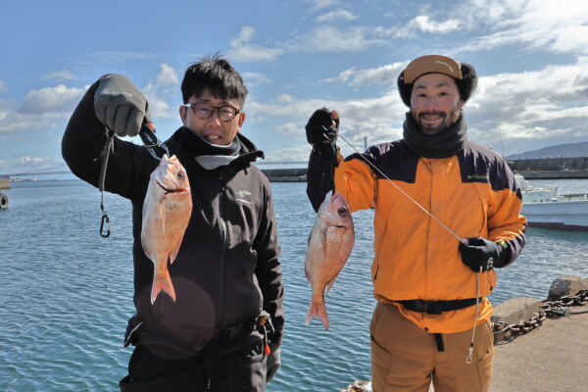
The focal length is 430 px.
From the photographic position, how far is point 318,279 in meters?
2.77

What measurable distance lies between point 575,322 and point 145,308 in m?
6.55

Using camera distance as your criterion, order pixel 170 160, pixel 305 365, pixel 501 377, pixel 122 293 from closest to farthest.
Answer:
pixel 170 160, pixel 501 377, pixel 305 365, pixel 122 293

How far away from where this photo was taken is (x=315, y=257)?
2.72 metres

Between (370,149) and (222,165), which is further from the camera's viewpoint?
(370,149)

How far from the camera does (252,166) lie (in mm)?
3186

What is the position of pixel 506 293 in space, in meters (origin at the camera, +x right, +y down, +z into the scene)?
(5.88, 2.70, 11.98)

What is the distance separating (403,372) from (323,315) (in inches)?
30.0

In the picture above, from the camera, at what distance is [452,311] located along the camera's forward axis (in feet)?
9.82

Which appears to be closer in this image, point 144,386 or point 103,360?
point 144,386

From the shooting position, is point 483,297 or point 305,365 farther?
point 305,365

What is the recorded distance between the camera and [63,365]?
27.5 feet

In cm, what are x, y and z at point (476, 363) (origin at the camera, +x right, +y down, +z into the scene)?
(127, 116, 300)

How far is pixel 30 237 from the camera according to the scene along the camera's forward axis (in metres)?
23.5

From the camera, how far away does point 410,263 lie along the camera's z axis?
303 cm

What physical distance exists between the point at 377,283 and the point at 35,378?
7.68m

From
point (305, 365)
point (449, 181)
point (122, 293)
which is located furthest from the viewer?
point (122, 293)

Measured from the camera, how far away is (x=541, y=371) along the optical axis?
4988mm

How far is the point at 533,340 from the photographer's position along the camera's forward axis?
5.93 metres

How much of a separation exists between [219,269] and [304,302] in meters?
8.61

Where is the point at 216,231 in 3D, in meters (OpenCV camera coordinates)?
(-0.48, 0.22, 2.64)

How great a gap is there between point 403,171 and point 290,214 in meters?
30.0

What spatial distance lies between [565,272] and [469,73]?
565 inches
